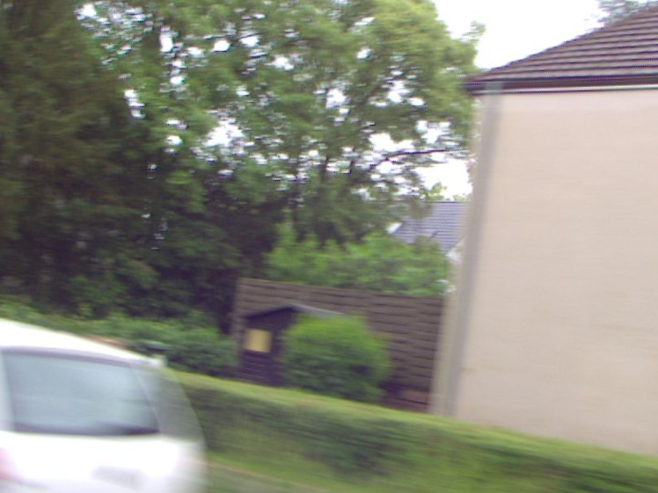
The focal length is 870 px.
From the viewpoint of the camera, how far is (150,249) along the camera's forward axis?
23839mm

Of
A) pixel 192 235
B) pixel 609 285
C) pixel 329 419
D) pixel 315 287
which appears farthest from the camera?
pixel 192 235

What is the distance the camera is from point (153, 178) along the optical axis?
25231 mm

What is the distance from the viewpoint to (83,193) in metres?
21.2

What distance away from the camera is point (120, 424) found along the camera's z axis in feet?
13.8

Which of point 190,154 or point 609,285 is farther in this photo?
point 190,154

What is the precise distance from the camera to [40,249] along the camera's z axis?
20.8 metres

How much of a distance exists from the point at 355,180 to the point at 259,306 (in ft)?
39.0

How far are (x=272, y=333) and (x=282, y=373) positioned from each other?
854 millimetres

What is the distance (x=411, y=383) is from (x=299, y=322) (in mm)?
3713

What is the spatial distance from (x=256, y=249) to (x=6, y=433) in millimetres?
23689

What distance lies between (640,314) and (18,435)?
11722mm

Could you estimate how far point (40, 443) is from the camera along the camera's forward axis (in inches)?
137

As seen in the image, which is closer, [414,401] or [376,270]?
[414,401]

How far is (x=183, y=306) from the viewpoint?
25.0 meters

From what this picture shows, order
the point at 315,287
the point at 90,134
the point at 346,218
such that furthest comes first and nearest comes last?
the point at 346,218 → the point at 90,134 → the point at 315,287

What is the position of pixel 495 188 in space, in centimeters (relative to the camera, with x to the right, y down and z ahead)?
(285, -93, 1513)

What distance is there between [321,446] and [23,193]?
36.9 ft

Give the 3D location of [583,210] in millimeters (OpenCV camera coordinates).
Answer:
(4110, -544, 14250)

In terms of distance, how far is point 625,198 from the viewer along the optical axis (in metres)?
13.9

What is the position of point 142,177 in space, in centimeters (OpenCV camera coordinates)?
(-465, -160, 2197)

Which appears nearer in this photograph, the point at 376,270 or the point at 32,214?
the point at 32,214

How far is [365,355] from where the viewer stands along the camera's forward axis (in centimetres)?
1421
